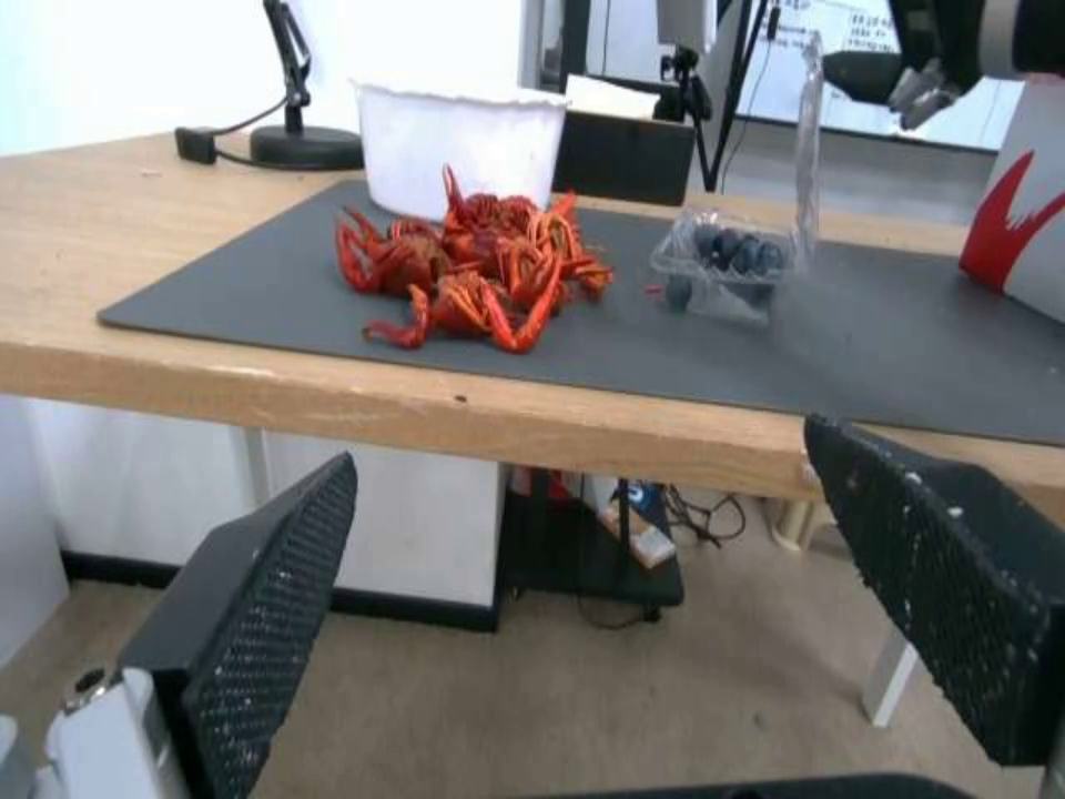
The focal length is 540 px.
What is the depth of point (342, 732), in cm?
99.2
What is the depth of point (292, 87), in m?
0.694
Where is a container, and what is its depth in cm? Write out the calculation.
Position in the image: (497, 137)
Edges: (364, 149), (556, 157)
Size in pixels = √((556 − 364)² + (157 − 149)²) = 192 px
True size ≈ 18.4 cm
Distance = focal length × true size ÷ size in pixels = 540 × 18.4 ÷ 192 = 51.8 cm
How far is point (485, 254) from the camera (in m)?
0.392
